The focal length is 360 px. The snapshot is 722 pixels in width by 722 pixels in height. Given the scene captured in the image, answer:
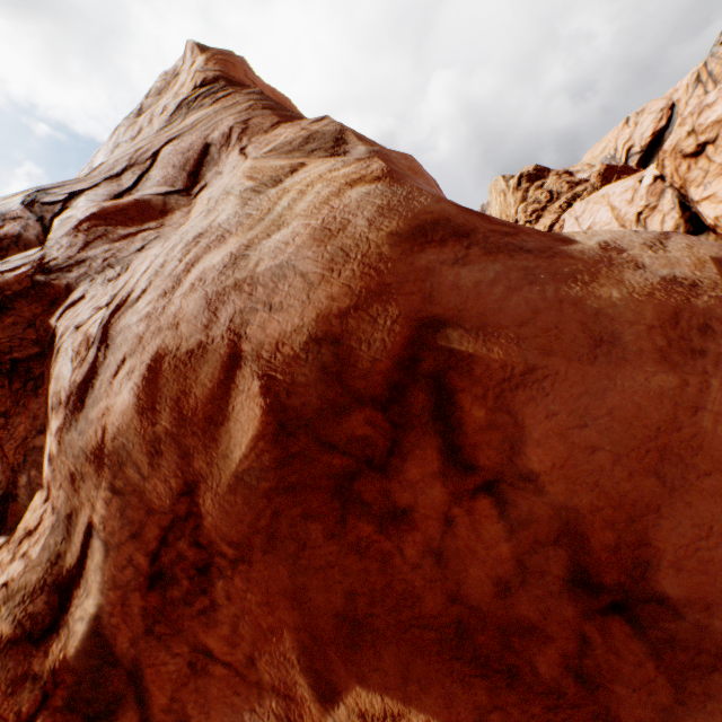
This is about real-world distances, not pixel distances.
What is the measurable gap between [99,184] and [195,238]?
301 inches

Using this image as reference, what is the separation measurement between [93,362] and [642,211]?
107ft

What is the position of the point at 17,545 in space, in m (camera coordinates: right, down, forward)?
(-5.55, 2.98, 5.84)

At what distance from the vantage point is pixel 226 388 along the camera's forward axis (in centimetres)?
416

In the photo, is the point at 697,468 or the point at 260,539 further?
the point at 260,539

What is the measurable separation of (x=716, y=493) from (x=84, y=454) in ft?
24.3

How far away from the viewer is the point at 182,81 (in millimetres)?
14594

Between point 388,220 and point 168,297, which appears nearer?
point 388,220

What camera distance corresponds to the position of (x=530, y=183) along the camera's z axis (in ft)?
178

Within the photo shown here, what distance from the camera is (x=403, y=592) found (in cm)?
359

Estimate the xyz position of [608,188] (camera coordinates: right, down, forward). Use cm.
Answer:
(2461, -1710, 3588)

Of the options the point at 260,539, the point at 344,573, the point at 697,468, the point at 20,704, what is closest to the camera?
the point at 697,468

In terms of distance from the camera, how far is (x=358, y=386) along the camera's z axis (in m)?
3.53

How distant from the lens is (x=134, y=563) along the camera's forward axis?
4.71 metres

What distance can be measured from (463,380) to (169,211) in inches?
352

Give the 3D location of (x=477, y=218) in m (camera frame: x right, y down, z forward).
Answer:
(1.39, -1.69, 4.29)

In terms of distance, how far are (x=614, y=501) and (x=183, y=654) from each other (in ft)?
16.8

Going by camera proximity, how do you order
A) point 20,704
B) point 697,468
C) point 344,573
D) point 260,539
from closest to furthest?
point 697,468, point 344,573, point 260,539, point 20,704

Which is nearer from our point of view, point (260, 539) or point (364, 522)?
point (364, 522)

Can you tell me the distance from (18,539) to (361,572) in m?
6.05

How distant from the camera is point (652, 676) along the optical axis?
302cm

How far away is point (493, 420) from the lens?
3248 mm

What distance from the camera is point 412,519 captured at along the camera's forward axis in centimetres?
348
